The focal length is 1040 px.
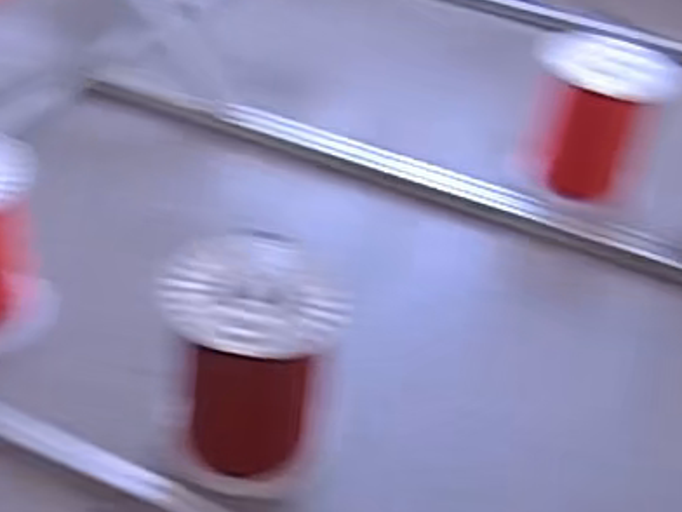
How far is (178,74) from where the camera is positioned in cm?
188.0

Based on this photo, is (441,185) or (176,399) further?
(441,185)

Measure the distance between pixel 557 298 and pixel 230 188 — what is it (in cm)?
56.4

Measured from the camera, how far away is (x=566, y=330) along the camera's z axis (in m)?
1.665

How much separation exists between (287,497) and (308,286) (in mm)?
261

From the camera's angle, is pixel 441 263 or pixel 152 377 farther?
pixel 441 263

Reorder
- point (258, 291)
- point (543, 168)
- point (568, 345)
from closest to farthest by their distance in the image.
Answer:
point (258, 291) → point (568, 345) → point (543, 168)

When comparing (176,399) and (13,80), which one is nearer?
(176,399)

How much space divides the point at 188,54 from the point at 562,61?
0.665 metres

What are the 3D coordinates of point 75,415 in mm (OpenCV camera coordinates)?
(-330, 198, 1283)

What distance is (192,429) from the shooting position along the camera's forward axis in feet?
4.159

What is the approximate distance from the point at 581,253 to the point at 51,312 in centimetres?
85.1

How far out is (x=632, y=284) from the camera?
1650 mm

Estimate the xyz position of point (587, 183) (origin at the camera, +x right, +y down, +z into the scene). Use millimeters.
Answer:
(423, -124, 1819)

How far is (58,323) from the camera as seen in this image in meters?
1.342

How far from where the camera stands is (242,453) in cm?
124.8

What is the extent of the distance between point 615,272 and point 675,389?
0.211 m

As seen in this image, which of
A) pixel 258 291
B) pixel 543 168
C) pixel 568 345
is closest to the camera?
pixel 258 291

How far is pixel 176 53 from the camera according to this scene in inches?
75.14

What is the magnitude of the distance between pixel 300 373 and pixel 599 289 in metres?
0.618

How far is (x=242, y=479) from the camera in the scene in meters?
1.241

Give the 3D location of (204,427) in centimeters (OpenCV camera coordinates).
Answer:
(-16.6, 20.9, 126.1)

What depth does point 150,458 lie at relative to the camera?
125.7cm
